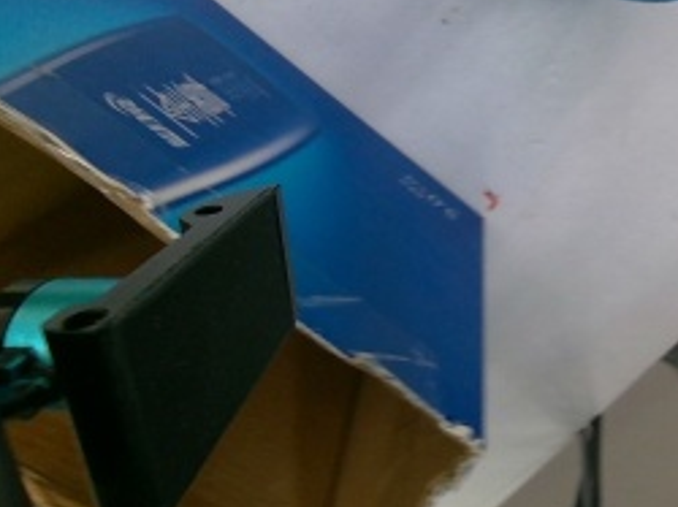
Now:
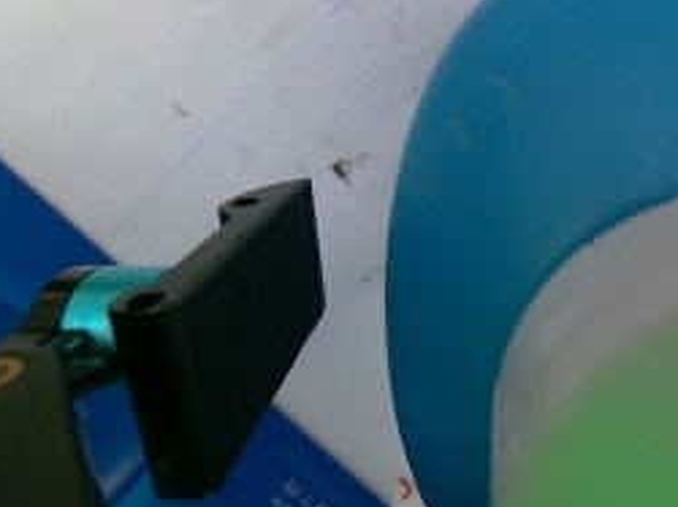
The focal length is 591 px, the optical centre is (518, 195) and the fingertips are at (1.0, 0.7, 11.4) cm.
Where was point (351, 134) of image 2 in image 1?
out of view
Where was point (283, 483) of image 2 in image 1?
[402, 175]
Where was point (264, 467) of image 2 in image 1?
[383, 165]
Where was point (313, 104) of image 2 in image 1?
out of view
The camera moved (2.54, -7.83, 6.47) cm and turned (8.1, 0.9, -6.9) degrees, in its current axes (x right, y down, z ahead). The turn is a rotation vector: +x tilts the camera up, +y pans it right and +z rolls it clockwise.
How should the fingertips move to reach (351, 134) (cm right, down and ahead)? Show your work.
In image 1: out of view, so can't triangulate
Depth by eye ≈ 20.9 cm
Right of the camera = (x − centre x) × depth / focal length = (351 − 518) × 20.9 / 591 = -5.9 cm
Down from the camera = (y − centre y) × depth / focal length = (134 − 195) × 20.9 / 591 = -2.2 cm
From the fingertips = (right, down, depth) − fingertips = (-5.9, -2.2, 20.9) − (1.0, 0.7, 11.4) = (-6.9, -2.9, 9.5) cm
Is that point where the fingertips would close? no
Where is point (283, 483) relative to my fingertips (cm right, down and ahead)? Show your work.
In image 1: (402, 175)
Lens distortion: small
Without the rotation = (402, 175) rotated by (-8.1, -0.9, 6.9) degrees = (390, 244)
Disparity in y = 244 − 483 = -239 px
Pixels from centre = 244 − 195 = 49 px
Depth = (focal length × move down − pixels from centre × move ahead) / disparity = (591 × (-7.83) − 49 × 6.47) / (-239) = (-4627.53 − 317.03) / (-239) = -4944.56 / (-239) = 20.7 cm
Right of the camera = (x − centre x) × depth / focal length = (283 − 518) × 20.7 / 591 = -8.2 cm
Down from the camera = (y − centre y) × depth / focal length = (483 − 195) × 20.7 / 591 = 10.1 cm
From the fingertips = (right, down, depth) − fingertips = (-8.2, 10.1, 20.7) − (1.0, 0.7, 11.4) = (-9.2, 9.4, 9.3) cm
Is that point where the fingertips would close? no
